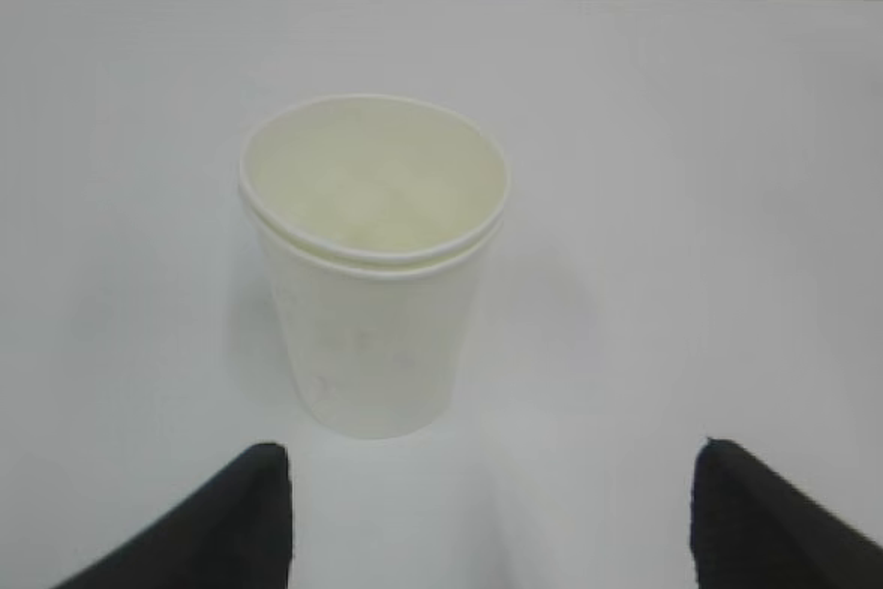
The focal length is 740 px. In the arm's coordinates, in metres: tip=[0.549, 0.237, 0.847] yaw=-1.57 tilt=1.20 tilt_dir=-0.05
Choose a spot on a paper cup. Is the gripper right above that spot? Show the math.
Paper cup: at (377, 266)
Where the gripper would land: below the image
Offset right in the image ≈ -0.027 m
Offset up in the image ≈ 0.068 m
Image right, in the arm's axes = (cos(yaw), sin(yaw)) = (cos(-1.57), sin(-1.57)) = (0.001, -1.000)
Image up, in the arm's axes = (-sin(yaw), cos(yaw)) = (1.000, 0.001)
Move = offset right * image right + offset up * image up = -0.027 * (0.001, -1.000) + 0.068 * (1.000, 0.001) = (0.068, 0.027) m
New position = tip + move = (0.549, 0.237) + (0.068, 0.027) = (0.617, 0.264) m
Distance to move = sqrt(0.068^2 + 0.027^2) = 0.073 m
Lined up (within 0.02 m)? 0.073 >= 0.02, so no
